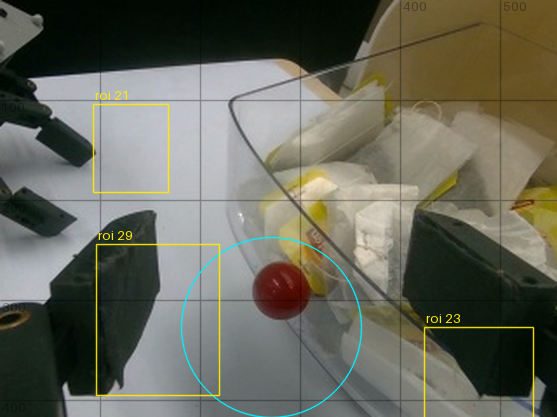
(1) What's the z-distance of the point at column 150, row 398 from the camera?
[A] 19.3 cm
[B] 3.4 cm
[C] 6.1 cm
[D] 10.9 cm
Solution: [A]
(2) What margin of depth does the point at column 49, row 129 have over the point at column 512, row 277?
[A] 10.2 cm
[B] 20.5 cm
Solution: [B]
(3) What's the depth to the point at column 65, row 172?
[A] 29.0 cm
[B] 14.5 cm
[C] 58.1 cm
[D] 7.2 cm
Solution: [A]
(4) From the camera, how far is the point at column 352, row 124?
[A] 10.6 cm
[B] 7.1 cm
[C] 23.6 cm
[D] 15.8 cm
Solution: [D]
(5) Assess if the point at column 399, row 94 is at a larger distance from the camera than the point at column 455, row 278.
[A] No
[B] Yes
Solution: [B]
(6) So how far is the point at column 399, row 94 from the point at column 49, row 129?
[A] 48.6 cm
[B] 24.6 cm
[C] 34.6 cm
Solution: [B]
